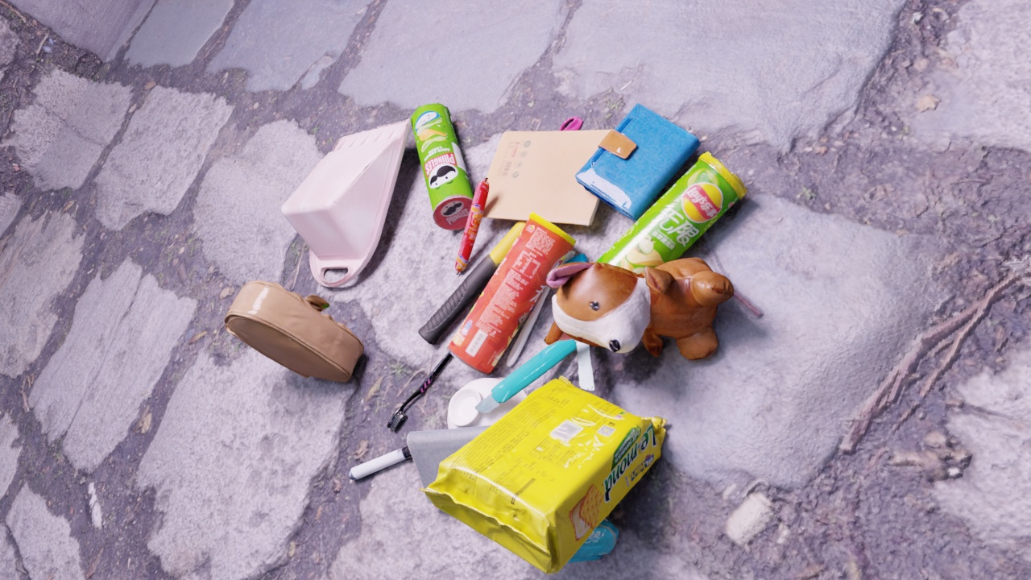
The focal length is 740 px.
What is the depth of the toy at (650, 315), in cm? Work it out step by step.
Edges: (548, 284), (734, 291)
Actual size across the line of sight: about 20.8 cm
Size in pixels = sqrt((734 - 548)^2 + (291 - 284)^2) = 186 px
Depth = focal length * actual size / size in pixels = 740 * 20.8 / 186 = 82.8 cm
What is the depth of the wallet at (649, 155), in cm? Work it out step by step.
Edges: (669, 121), (604, 200)
Actual size across the line of sight: about 13.3 cm
Size in pixels = sqrt((669 - 604)^2 + (200 - 121)^2) = 102 px
Depth = focal length * actual size / size in pixels = 740 * 13.3 / 102 = 96.5 cm
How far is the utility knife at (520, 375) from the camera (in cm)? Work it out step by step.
Edges: (477, 410), (573, 339)
Actual size across the line of sight: about 14.9 cm
Size in pixels = sqrt((573 - 477)^2 + (410 - 339)^2) = 119 px
Depth = focal length * actual size / size in pixels = 740 * 14.9 / 119 = 92.7 cm
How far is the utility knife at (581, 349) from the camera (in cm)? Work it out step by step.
Edges: (577, 253), (585, 390)
Actual size across the line of sight: about 17.0 cm
Size in pixels = sqrt((585 - 577)^2 + (390 - 253)^2) = 137 px
Depth = focal length * actual size / size in pixels = 740 * 17.0 / 137 = 91.8 cm
